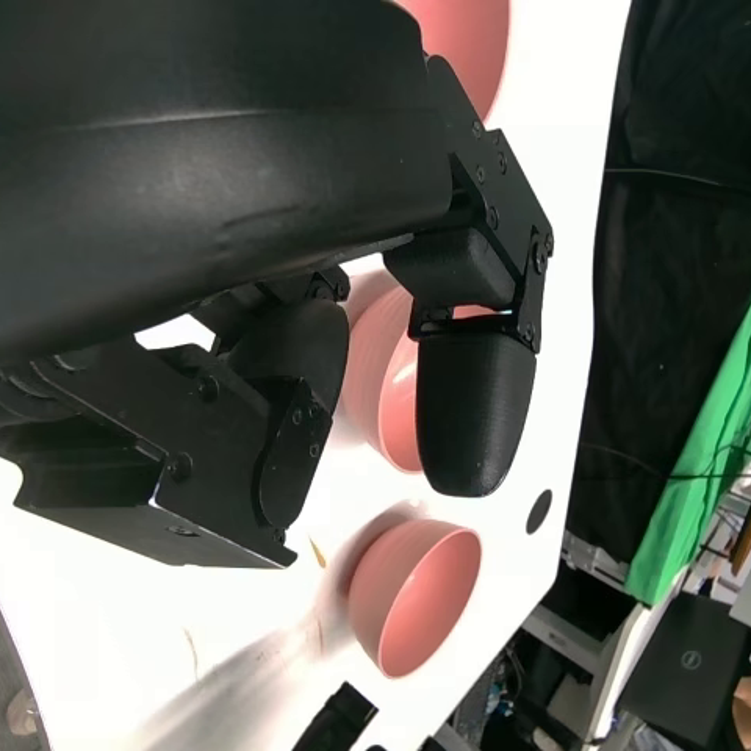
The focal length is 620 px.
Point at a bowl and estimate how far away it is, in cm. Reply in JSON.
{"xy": [429, 587], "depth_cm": 50.9}
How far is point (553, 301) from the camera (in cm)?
58.4
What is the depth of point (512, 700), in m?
1.879
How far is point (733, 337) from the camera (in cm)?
91.1
